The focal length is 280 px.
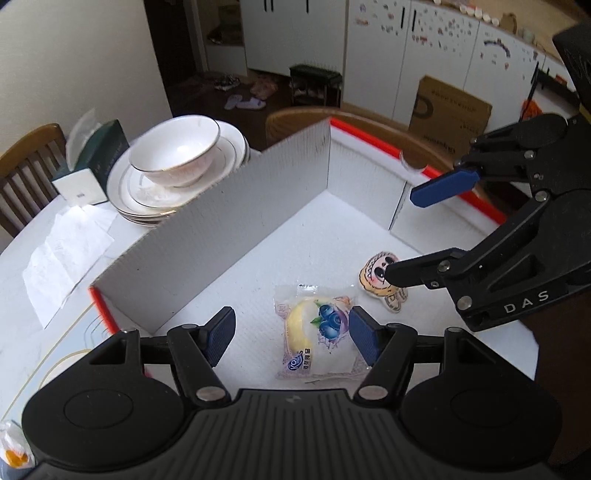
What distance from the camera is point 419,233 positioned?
279 millimetres

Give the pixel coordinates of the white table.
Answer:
[22, 236]

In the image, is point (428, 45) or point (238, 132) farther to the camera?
point (428, 45)

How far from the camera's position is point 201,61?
2.371 metres

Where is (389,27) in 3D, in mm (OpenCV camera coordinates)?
(579, -1310, 1190)

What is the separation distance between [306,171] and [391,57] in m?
1.616

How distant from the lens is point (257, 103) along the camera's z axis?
1.988m

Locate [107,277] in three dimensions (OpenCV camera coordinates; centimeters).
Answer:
(-13.7, 2.3, 17.1)

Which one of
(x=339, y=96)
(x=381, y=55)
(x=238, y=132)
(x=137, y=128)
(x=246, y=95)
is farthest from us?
(x=246, y=95)

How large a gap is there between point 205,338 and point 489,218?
23.9cm

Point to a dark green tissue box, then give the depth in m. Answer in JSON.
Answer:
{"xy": [99, 158], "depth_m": 0.336}

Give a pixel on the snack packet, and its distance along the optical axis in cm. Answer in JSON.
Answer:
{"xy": [319, 338], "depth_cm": 20.0}

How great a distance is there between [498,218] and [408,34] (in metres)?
1.626

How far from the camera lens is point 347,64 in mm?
1569

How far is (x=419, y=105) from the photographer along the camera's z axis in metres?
1.319

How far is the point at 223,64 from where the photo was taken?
2287 millimetres

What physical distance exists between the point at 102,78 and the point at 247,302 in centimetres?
110.7

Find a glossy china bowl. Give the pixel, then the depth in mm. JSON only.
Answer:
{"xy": [177, 149], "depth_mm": 326}

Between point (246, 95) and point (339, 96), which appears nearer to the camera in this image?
point (339, 96)

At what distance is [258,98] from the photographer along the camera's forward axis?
2.046 metres

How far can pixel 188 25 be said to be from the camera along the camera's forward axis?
6.636 ft
